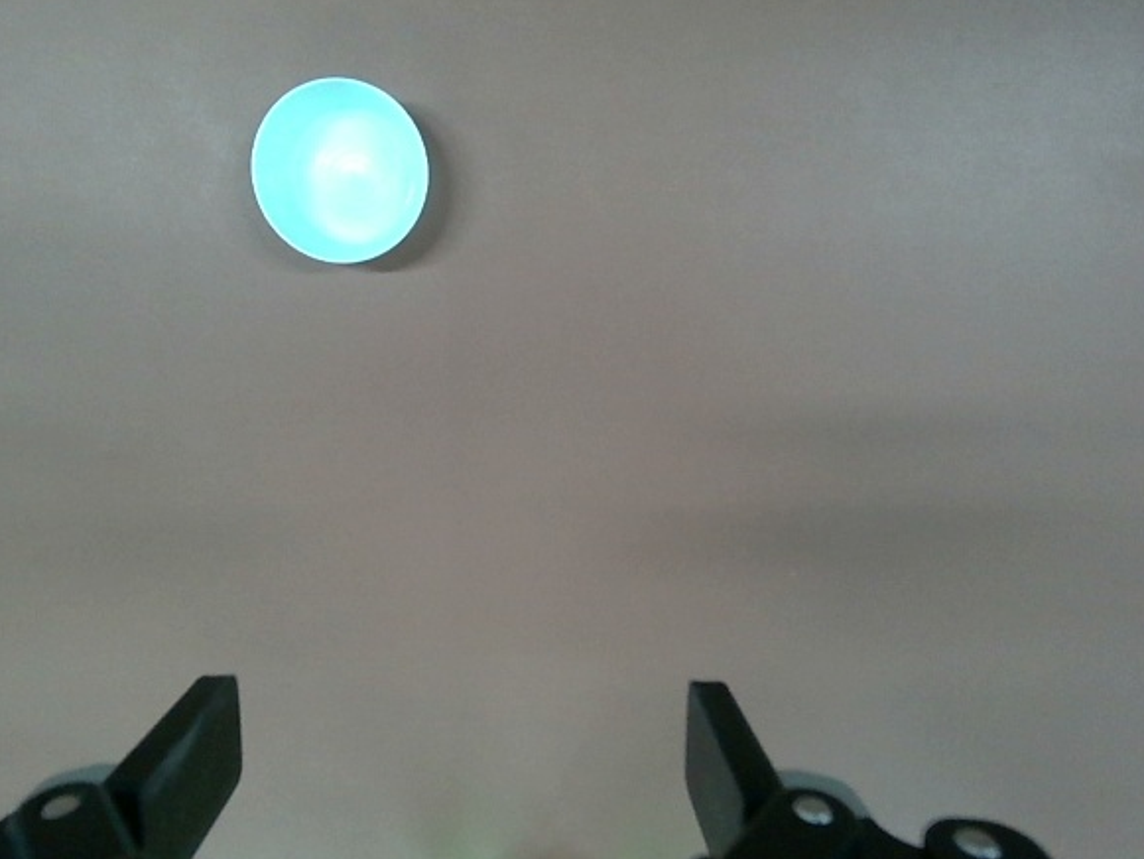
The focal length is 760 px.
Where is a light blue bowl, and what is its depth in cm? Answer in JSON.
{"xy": [339, 166], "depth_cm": 54.2}
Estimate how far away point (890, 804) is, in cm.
66.3
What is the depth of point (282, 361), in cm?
58.6
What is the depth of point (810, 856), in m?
0.10
